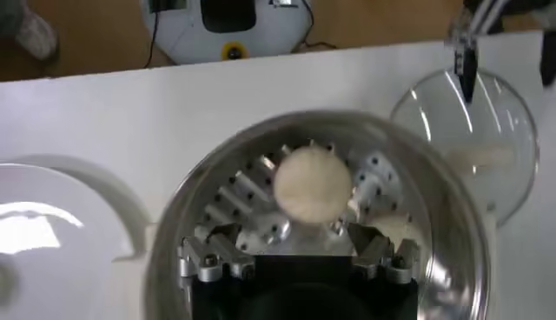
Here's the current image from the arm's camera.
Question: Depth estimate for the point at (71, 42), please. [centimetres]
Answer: 105.9

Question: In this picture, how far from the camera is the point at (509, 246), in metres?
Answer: 0.506

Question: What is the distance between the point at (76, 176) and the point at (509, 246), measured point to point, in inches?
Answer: 28.2

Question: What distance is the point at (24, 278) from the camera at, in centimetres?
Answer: 40.6

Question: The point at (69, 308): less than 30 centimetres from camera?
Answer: no

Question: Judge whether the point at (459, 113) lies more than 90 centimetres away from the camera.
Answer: no

